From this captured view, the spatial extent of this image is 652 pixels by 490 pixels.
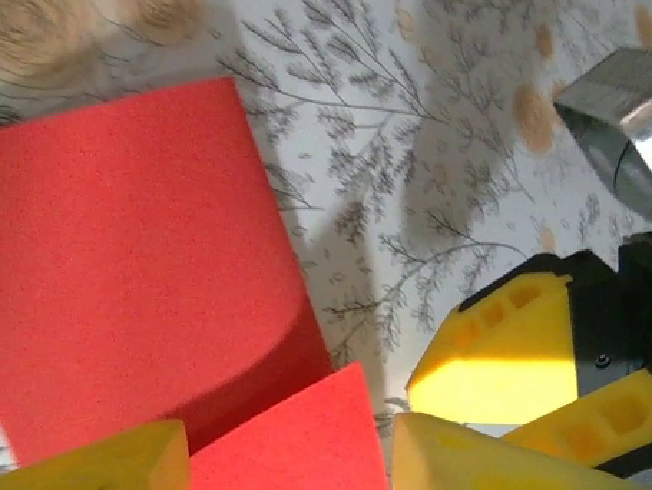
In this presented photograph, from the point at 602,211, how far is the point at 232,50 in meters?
0.274

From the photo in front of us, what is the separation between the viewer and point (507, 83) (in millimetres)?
302

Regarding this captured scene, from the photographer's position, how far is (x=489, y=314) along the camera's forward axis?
0.649ft

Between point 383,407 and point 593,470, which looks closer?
point 593,470

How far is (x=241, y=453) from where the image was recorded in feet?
0.541

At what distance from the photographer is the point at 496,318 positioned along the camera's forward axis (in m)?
0.198

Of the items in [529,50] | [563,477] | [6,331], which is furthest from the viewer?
[529,50]

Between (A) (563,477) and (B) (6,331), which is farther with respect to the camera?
(B) (6,331)

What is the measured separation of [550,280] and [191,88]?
131mm

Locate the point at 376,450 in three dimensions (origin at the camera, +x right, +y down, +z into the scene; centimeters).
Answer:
(1.7, 7.1, 19.4)

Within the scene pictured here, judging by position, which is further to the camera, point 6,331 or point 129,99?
point 129,99

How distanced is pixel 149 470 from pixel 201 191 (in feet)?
0.341

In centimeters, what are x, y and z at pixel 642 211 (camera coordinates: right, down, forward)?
(9.0, -1.0, 16.7)

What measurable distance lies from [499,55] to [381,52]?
94 mm

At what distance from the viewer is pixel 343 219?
0.685 feet

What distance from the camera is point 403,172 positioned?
9.25 inches

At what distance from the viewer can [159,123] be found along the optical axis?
0.156 meters

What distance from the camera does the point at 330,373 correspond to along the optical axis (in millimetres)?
190

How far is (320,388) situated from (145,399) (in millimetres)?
55

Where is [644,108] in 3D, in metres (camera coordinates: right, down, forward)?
(0.070, -0.030, 0.128)

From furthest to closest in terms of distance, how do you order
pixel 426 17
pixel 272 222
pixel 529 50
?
pixel 529 50 → pixel 426 17 → pixel 272 222

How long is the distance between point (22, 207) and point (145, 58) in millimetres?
59

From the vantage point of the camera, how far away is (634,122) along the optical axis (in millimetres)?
130
